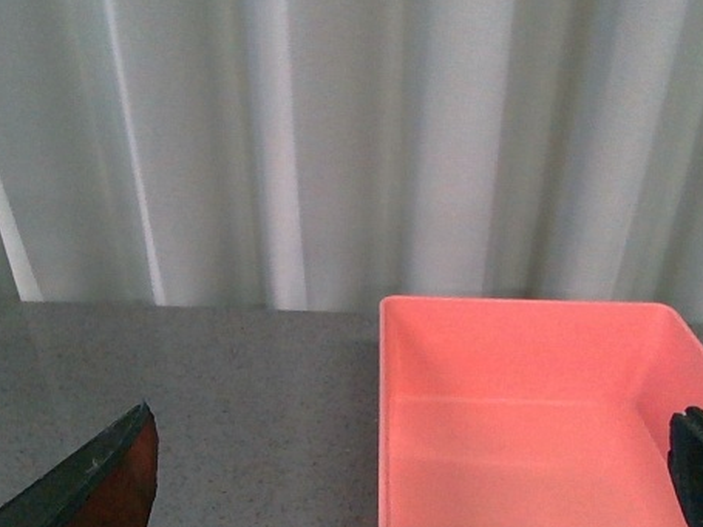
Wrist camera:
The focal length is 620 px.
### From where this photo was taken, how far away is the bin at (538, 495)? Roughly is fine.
18 in.

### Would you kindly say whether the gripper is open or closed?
The gripper is open.

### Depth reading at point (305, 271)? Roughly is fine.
26 in.

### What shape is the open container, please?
Rectangular with rounded corners

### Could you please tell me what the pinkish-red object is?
It is an empty, open-topped plastic bin.

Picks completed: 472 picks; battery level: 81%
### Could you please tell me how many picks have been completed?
472 picks have been completed.

